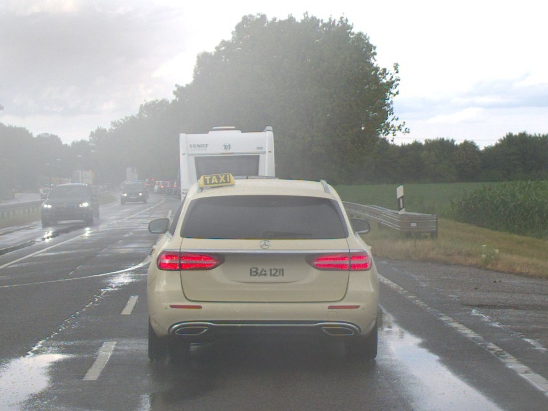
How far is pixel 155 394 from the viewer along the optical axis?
37.4 feet

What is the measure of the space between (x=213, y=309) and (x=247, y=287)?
301mm

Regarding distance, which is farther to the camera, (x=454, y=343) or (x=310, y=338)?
(x=454, y=343)

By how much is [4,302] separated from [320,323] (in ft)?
28.6

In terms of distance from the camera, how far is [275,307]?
12267 millimetres

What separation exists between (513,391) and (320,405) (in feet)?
4.61

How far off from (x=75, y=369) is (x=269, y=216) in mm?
1953

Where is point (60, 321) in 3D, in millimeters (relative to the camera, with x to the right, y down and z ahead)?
(-2209, 1194, 17070)

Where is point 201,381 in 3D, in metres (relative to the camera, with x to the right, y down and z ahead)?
(-0.55, 1.32, 12.45)

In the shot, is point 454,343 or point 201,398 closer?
point 201,398

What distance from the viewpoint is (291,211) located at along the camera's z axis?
12.3 meters

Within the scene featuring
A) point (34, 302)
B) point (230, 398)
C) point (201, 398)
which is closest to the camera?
point (230, 398)

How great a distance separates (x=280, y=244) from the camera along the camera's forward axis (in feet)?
40.4

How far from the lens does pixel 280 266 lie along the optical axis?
40.3 ft

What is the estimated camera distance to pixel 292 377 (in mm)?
12411

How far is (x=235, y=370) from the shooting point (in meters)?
12.3

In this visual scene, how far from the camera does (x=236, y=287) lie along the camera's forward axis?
40.3 ft

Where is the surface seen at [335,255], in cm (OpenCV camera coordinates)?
(46, 37, 1234)

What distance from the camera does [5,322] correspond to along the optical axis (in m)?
17.2

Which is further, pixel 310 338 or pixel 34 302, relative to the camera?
pixel 34 302

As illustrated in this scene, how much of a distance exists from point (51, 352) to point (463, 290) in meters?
8.56

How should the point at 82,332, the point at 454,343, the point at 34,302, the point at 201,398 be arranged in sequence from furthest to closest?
1. the point at 34,302
2. the point at 82,332
3. the point at 454,343
4. the point at 201,398

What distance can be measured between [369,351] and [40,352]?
3.28 m
